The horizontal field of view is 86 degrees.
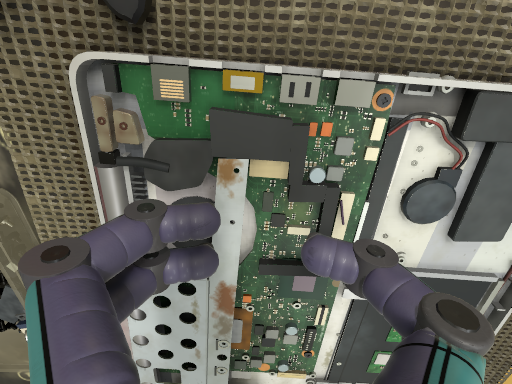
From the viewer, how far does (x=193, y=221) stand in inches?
2.87

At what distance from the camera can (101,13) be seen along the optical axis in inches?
3.93

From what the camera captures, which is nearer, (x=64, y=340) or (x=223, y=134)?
(x=64, y=340)

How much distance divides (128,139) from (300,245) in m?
0.085

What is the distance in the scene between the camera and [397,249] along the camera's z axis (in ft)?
0.430

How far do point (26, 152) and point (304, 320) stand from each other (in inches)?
6.26

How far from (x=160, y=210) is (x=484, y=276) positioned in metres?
0.153

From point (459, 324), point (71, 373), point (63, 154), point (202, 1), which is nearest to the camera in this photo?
point (71, 373)

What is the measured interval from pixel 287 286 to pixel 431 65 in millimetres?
113

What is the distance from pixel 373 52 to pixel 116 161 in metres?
0.105

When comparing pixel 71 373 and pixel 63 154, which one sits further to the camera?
pixel 63 154

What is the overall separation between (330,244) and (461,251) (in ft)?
0.309

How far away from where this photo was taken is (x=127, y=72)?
9.5cm

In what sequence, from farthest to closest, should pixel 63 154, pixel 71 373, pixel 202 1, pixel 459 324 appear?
pixel 63 154 → pixel 202 1 → pixel 459 324 → pixel 71 373

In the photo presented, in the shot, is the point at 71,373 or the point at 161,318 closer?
the point at 71,373

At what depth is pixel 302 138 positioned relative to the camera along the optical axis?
3.94 inches

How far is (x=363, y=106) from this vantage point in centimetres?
9.6

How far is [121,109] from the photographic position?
0.335ft

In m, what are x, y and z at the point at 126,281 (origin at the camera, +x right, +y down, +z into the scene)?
(-0.032, 0.022, 0.069)

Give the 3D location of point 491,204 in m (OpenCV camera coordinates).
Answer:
(0.097, 0.005, 0.114)

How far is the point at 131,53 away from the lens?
9.5cm

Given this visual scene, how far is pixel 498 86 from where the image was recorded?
0.300 ft

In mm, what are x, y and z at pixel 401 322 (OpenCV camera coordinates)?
(33, 30, 63)
